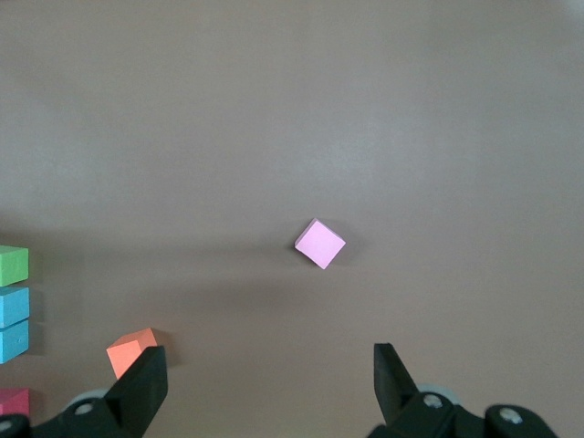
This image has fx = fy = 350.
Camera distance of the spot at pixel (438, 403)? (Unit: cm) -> 10.1 cm, roughly.
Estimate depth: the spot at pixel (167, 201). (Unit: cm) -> Somewhere near 65.2 cm.
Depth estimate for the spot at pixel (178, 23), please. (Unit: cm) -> Roughly 62.4 cm from the viewpoint.
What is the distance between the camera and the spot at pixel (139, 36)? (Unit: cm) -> The depth is 62.7 cm.
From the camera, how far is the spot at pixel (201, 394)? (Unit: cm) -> Somewhere near 68.4 cm.
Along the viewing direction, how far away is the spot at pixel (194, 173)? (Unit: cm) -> Looks like 64.7 cm.
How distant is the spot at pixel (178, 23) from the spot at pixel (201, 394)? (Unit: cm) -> The distance is about 69.4 cm.
